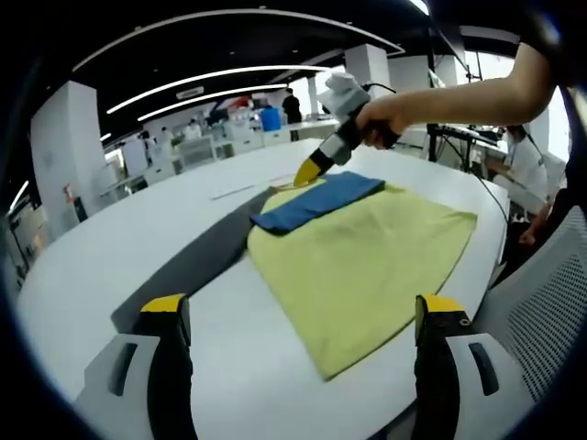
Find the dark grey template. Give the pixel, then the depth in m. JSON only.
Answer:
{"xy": [196, 266], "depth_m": 0.249}

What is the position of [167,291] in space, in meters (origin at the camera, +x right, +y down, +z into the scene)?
(-0.184, 0.104, 0.204)

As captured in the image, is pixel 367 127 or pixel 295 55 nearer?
pixel 367 127

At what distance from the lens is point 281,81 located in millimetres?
5764

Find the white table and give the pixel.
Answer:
(101, 266)

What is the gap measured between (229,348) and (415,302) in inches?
7.55

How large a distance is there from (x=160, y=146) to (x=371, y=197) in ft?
8.053

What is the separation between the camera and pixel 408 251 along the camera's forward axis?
0.757ft

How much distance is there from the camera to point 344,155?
0.995 feet

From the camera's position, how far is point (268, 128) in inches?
102.64

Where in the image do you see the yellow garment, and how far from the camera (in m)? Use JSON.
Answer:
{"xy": [367, 266], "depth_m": 0.220}

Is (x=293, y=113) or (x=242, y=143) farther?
(x=293, y=113)

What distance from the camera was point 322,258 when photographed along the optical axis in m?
0.241

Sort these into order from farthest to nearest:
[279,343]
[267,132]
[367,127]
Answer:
[267,132] > [367,127] > [279,343]

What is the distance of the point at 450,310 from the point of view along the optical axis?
70 millimetres

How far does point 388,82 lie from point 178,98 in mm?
6345

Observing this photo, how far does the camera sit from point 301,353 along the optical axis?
0.140 meters

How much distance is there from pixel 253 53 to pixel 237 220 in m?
4.896

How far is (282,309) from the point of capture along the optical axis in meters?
0.185

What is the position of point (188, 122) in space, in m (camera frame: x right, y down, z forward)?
(-3.903, -3.209, 5.312)
